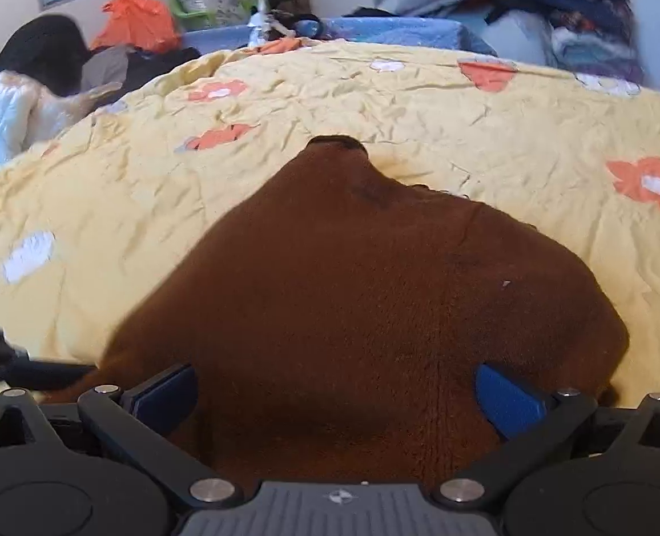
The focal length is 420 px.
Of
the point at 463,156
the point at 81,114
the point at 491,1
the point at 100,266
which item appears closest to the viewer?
the point at 100,266

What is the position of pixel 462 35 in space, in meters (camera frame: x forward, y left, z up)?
(0.853, -0.308, 0.545)

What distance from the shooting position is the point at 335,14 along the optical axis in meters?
2.550

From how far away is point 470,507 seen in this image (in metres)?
0.054

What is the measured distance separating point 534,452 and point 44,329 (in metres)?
0.289

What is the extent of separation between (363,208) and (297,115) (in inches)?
9.99

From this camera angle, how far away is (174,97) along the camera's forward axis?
58.1 cm

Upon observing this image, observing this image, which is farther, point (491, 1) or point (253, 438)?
point (491, 1)

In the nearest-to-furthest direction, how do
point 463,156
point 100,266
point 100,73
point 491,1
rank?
point 100,266 < point 463,156 < point 100,73 < point 491,1

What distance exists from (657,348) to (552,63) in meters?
1.893

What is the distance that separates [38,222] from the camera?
0.354 meters

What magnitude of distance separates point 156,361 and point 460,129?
1.149 ft

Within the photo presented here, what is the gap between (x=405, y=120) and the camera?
0.412 metres

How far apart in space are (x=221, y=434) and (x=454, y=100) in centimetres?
44.3

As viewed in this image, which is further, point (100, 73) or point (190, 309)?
point (100, 73)

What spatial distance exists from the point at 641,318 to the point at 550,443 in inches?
6.88

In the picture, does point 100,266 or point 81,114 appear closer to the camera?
point 100,266

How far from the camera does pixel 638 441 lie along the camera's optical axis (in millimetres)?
61

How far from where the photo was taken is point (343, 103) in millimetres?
467

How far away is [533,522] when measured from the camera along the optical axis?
4.7cm

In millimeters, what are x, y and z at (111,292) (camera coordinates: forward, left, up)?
(261, 149, -17)

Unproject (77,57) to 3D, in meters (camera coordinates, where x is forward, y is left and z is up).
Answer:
(0.805, 0.616, 0.510)

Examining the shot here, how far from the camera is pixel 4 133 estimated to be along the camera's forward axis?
557 mm
